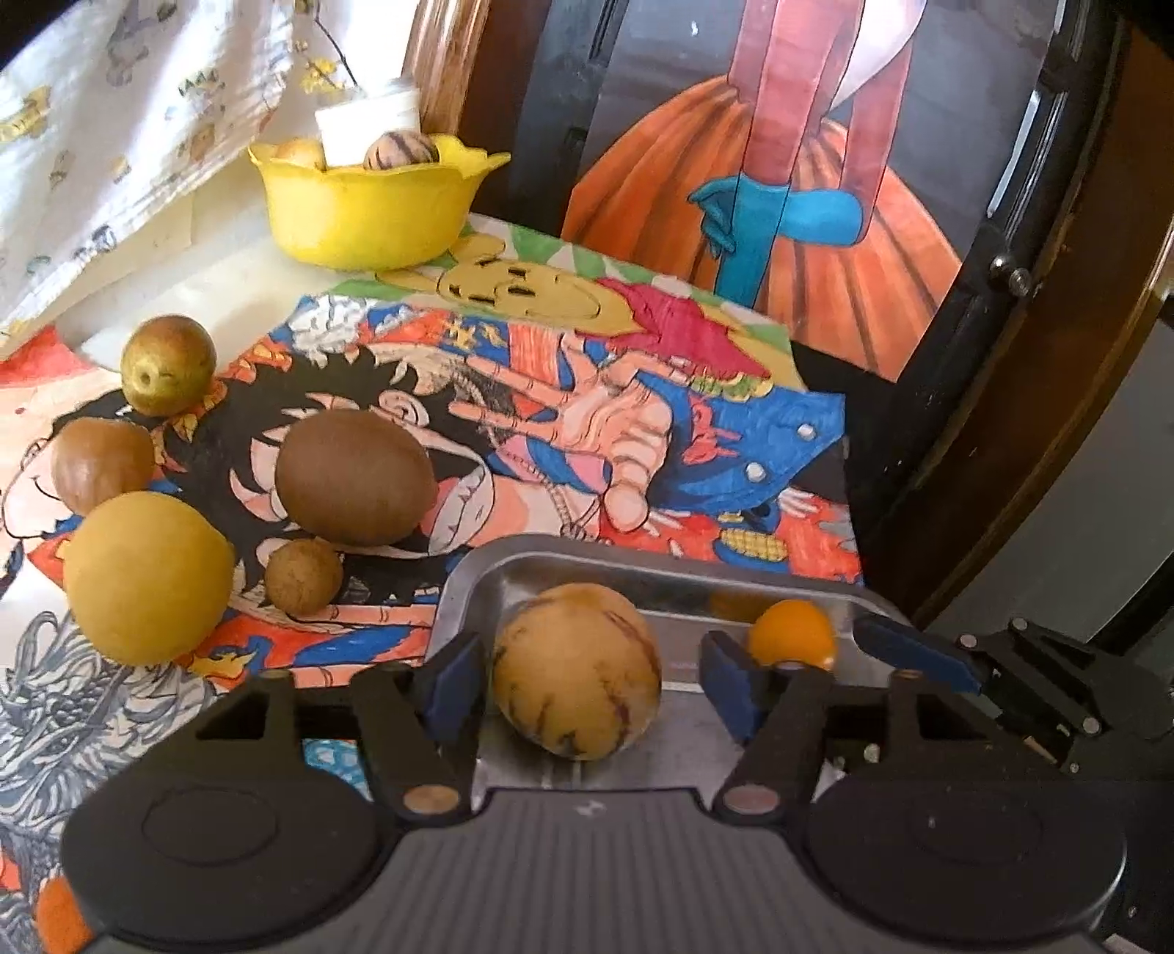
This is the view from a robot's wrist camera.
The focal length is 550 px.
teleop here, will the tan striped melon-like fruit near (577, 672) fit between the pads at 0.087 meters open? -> Yep
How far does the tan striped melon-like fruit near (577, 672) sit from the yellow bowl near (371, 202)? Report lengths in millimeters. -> Around 341 millimeters
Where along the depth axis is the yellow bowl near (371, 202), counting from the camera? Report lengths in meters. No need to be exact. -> Around 0.31 meters
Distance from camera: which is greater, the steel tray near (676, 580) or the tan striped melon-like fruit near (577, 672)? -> The steel tray
